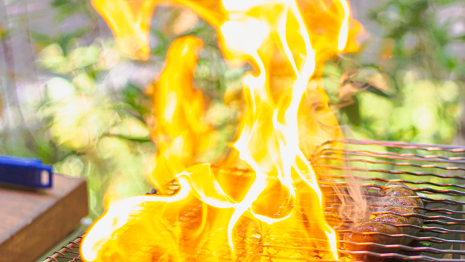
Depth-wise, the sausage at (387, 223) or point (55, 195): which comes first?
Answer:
sausage at (387, 223)
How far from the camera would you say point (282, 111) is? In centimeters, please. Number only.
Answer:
70.2
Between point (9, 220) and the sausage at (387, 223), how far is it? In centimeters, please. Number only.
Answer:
37.1
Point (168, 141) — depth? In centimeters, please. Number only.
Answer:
78.5
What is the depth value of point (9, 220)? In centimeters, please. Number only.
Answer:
82.2
